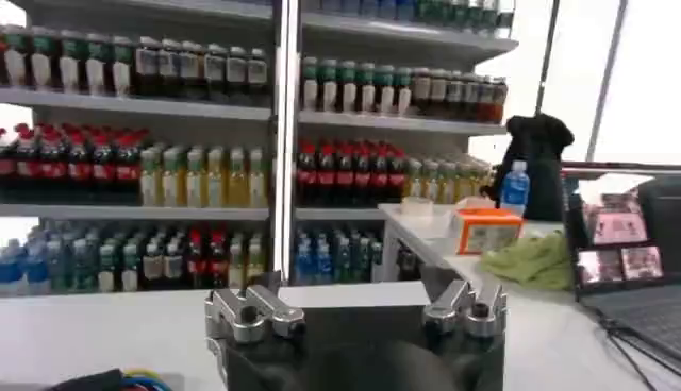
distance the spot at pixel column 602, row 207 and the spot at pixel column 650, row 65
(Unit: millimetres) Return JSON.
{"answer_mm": 2147}
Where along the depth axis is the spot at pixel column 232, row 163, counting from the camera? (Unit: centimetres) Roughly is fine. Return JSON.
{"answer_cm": 125}
